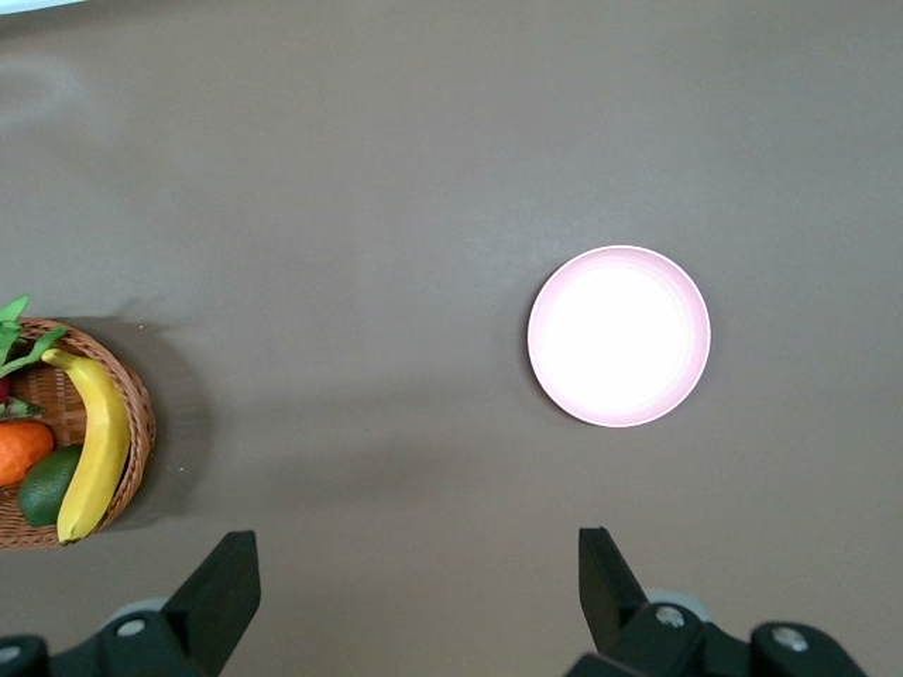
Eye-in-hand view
What's the as-the-crow-flies distance from the basket near x=38, y=384 to the pink plate near x=618, y=334? Reply in plain English.
The direct distance between the basket near x=38, y=384 and the pink plate near x=618, y=334 works out to 666mm.
How far is the basket near x=38, y=384 from me, looking through this camera? Reply in plain English.
Looking through the camera, the basket near x=38, y=384 is about 624mm away.
In the real world, how wide is the pink plate near x=618, y=334? Reply in plain English.
From the image, the width of the pink plate near x=618, y=334 is estimated at 200mm.
From the camera, how far is the banana near x=107, y=437? Reply in plain English.
The distance between the lens and the banana near x=107, y=437 is 571mm.
